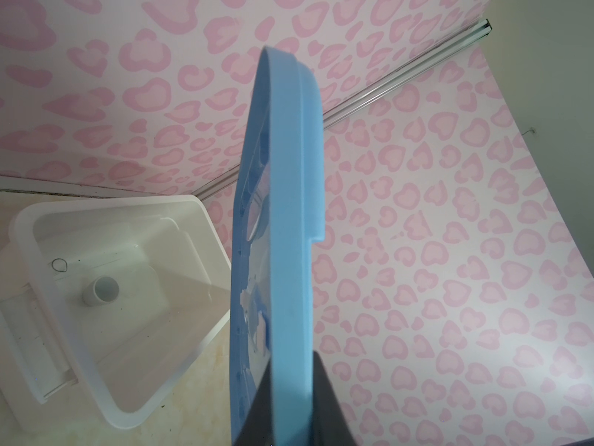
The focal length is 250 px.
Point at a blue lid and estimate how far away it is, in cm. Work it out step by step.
Location: (278, 200)
Endpoints: (272, 403), (285, 52)
Apparent size = √((285 − 272)² + (403 − 52)²) = 351 px
Real size ≈ 10.3 cm
Distance from the camera = focal length × real size ÷ apparent size = 250 × 10.3 ÷ 351 = 7.3 cm
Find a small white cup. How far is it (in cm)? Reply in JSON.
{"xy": [100, 293], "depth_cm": 41.6}
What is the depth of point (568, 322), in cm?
64.1
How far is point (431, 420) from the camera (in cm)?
71.5
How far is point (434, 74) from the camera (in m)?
0.690
